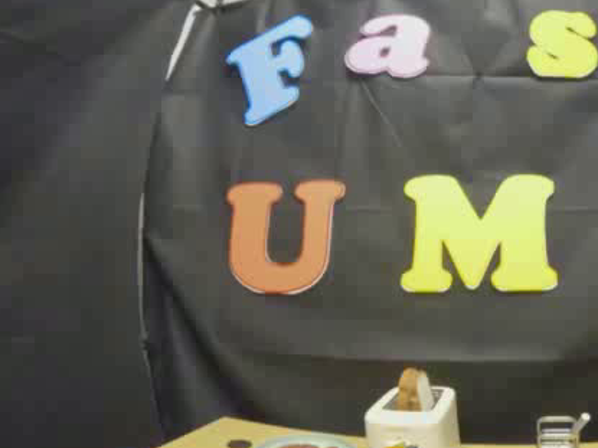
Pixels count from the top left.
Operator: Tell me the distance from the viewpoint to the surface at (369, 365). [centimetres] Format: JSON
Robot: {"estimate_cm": 101.3}
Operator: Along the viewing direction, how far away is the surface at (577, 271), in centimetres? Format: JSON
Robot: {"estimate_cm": 86.5}
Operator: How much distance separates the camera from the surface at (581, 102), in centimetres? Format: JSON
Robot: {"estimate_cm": 98.9}
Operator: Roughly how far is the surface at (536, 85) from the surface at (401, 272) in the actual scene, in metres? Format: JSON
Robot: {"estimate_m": 0.644}
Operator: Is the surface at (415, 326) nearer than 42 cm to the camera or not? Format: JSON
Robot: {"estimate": false}
